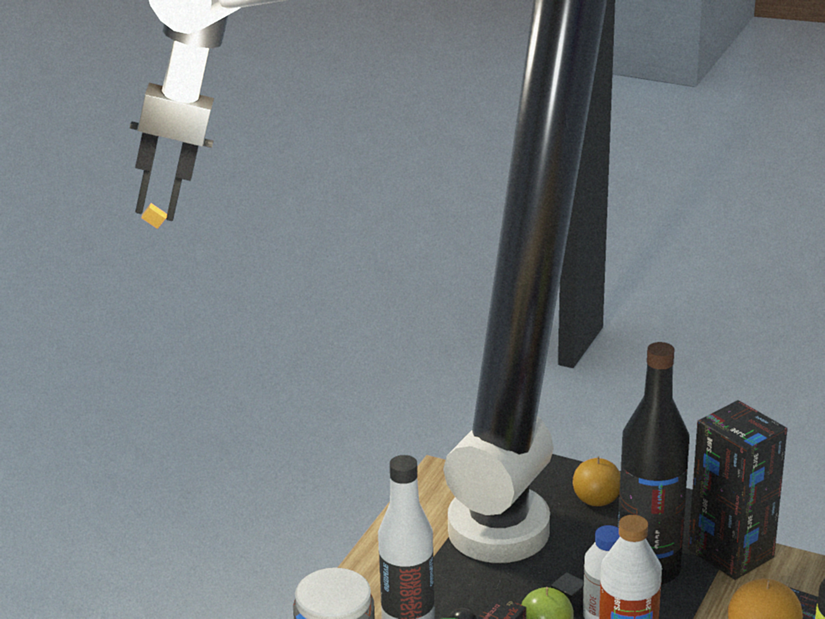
(1) Judging by depth only, is the block at (154, 216) nearer to the viewer than the bottle at (630, 575)?
a) Yes
b) No
Solution: b
(2) camera to the box at (736, 488) distance pls
a) 2.01 m
b) 0.98 m
Solution: a
(3) What's the distance from my viewpoint to the spot at pixel (473, 472)?
a) 1.20 m
b) 2.06 m
Solution: b
(4) From where the camera stands, is the spot at pixel (520, 519) or the spot at pixel (1, 182) closer?
a) the spot at pixel (520, 519)
b) the spot at pixel (1, 182)
Solution: a
(5) What's the distance to the spot at pixel (318, 578) from the camera position?
a) 0.22 m
b) 0.93 m
c) 1.90 m
d) 0.45 m
Solution: c
(6) Depth estimate for the spot at pixel (746, 237), please.
a) 1.93 m
b) 8.59 m
c) 18.13 m
d) 4.07 m
Solution: d
